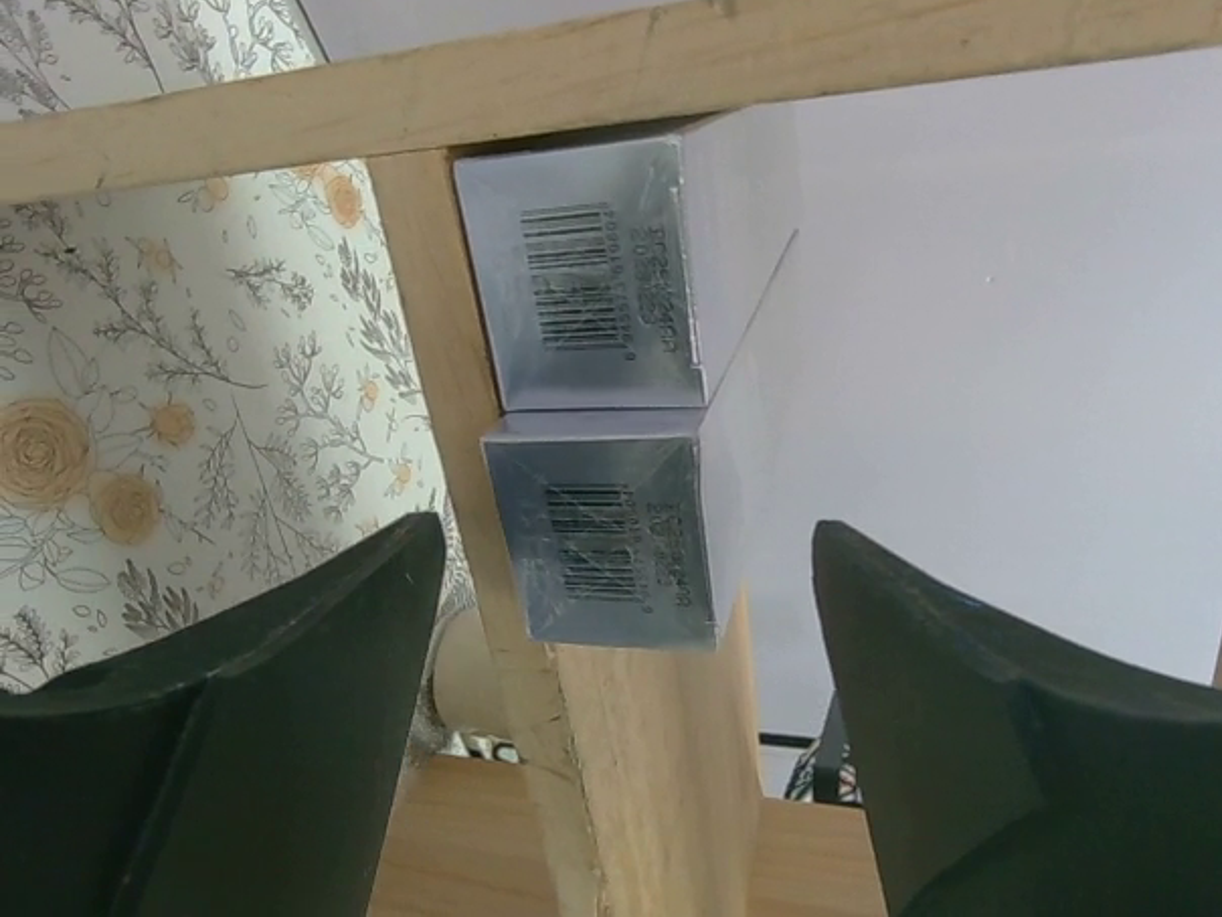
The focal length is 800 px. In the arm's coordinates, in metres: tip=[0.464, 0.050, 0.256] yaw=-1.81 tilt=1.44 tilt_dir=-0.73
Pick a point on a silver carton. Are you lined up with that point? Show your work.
Silver carton: at (628, 249)
Where the gripper would land, going straight down: (624, 534)
Error right in the picture ≈ -0.033 m
Error up in the picture ≈ 0.041 m
Picture right, in the arm's axes = (cos(yaw), sin(yaw)) = (cos(-1.81), sin(-1.81)) = (-0.237, -0.972)
Picture up, in the arm's axes = (-sin(yaw), cos(yaw)) = (0.972, -0.237)
Move = error right × picture right + error up × picture up = -0.033 × (-0.237, -0.972) + 0.041 × (0.972, -0.237) = (0.048, 0.022) m
Target = tip + move = (0.464, 0.050) + (0.048, 0.022) = (0.512, 0.072) m
Distance to move = √(0.048² + 0.022²) = 0.053 m
Lined up (within 0.02 m)? 0.053 ≥ 0.02, so no
